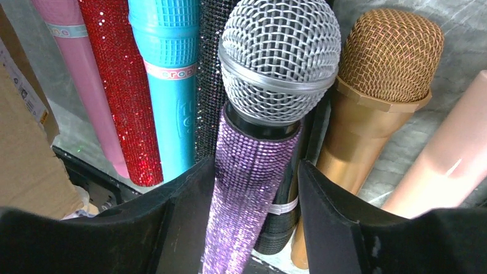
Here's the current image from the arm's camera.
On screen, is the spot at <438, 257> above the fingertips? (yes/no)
No
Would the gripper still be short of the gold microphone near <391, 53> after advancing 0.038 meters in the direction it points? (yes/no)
No
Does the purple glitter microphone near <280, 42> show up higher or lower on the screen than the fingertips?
Higher
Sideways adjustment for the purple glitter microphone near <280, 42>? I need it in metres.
Right by 0.011 meters
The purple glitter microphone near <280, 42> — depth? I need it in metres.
About 0.097 meters
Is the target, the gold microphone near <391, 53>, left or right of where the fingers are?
Right
